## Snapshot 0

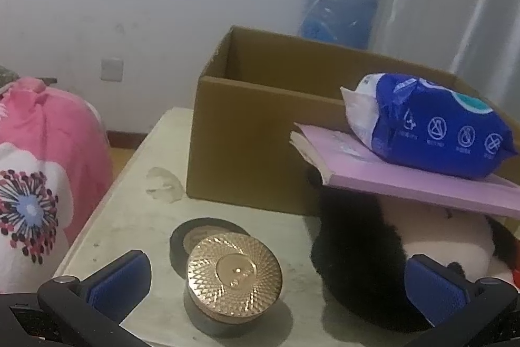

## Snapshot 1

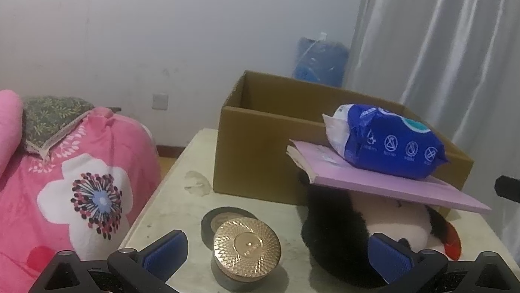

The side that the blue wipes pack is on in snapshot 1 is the right.
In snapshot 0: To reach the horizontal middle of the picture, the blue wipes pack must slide left.
